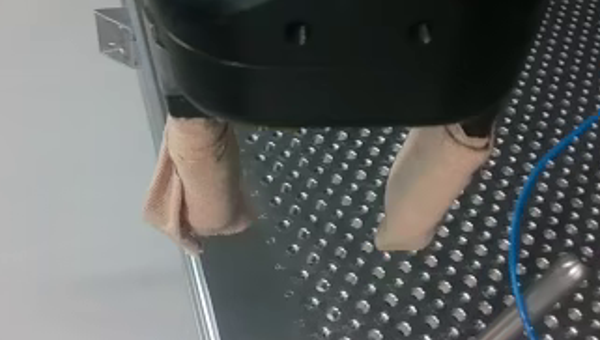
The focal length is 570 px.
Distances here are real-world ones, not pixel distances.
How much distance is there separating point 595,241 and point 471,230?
3.73 inches

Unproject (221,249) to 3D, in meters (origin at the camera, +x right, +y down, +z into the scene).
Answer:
(-0.052, 0.052, 0.371)

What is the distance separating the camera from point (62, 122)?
42.7 cm

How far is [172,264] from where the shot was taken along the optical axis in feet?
1.191

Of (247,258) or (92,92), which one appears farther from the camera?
(92,92)

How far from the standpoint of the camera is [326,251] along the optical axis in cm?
38.3

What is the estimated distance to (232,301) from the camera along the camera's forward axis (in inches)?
13.76

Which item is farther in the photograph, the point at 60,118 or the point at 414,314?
the point at 60,118

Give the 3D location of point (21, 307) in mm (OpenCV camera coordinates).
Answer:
(-165, 81, 331)

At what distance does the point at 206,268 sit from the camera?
362 millimetres

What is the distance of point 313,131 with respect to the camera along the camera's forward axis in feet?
1.477

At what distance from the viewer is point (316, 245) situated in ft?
1.272

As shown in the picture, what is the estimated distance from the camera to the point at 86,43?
0.495m

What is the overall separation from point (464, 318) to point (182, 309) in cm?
18.0

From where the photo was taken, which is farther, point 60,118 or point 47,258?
point 60,118

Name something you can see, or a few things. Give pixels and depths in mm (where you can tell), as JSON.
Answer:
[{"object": "metal post", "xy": [514, 320], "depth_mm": 243}, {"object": "blue cable", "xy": [518, 212]}]

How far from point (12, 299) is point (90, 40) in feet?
0.841

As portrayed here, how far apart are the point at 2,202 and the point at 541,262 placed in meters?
0.376
